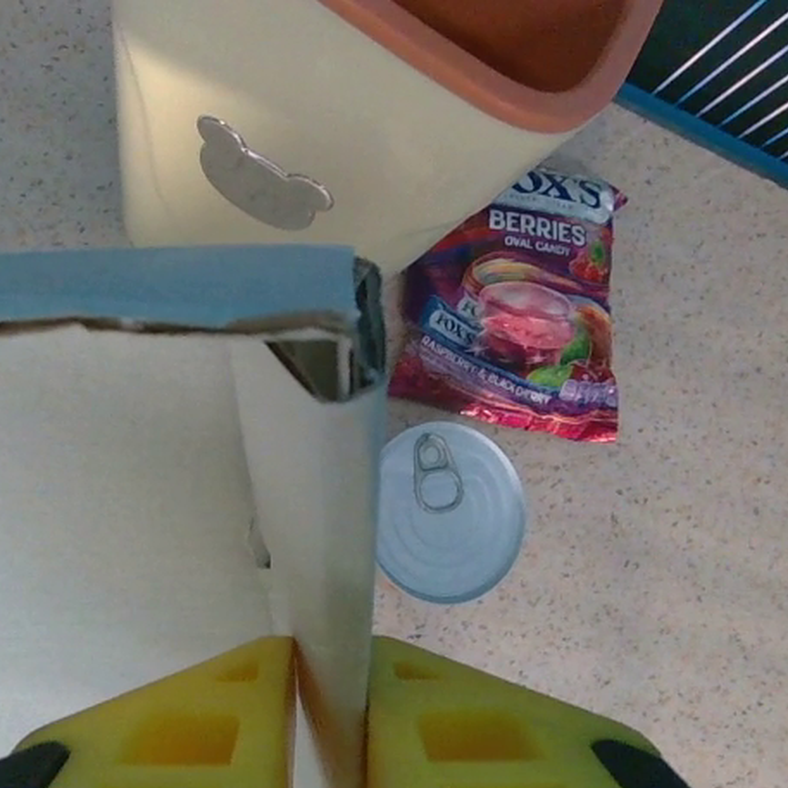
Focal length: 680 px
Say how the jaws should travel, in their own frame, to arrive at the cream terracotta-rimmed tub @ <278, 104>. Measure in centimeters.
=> left: 1.1, then up: 6.9, then forward: 12.6
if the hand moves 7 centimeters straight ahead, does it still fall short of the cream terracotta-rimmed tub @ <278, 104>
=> yes
